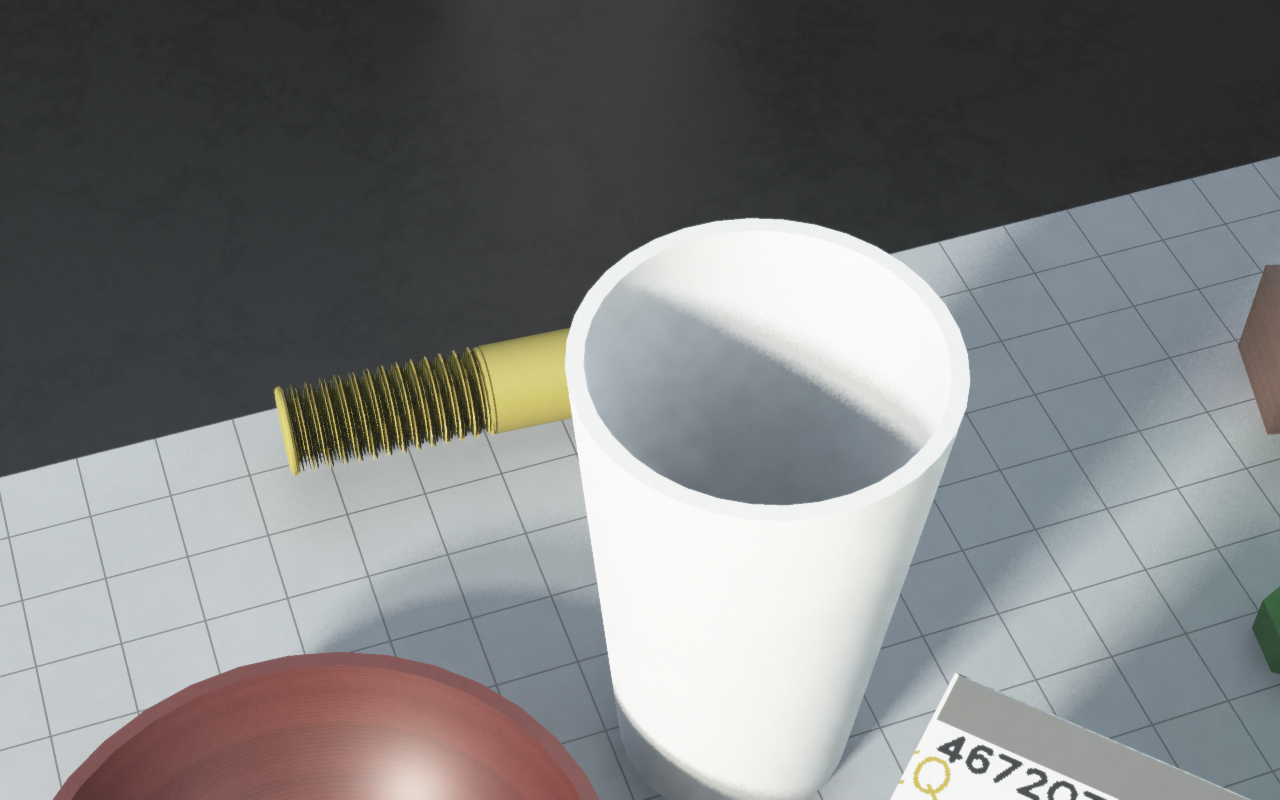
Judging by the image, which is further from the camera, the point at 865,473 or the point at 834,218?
the point at 834,218

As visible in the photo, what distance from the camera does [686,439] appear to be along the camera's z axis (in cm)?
39.7

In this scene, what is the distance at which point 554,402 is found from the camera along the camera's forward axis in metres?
0.458

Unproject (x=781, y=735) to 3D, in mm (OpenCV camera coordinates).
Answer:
(25, 60, 385)

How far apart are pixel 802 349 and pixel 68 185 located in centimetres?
140.4

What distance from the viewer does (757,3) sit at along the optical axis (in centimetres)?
185.6

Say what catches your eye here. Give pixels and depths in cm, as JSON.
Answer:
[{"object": "cup", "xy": [757, 418], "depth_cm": 39.7}]

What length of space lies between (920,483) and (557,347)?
0.459 feet

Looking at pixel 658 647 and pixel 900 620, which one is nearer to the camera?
pixel 658 647

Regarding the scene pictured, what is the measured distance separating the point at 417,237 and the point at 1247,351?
3.995ft

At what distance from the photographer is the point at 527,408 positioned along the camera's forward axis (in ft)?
1.498

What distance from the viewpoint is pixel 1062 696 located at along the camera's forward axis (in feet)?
1.420

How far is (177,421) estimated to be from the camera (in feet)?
5.038

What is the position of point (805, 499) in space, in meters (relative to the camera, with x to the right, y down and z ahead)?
(0.032, 0.019, 0.408)

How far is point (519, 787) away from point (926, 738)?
8.7cm

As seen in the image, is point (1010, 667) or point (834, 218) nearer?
point (1010, 667)

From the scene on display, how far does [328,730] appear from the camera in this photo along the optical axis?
40.3cm

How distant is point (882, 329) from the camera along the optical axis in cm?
36.9
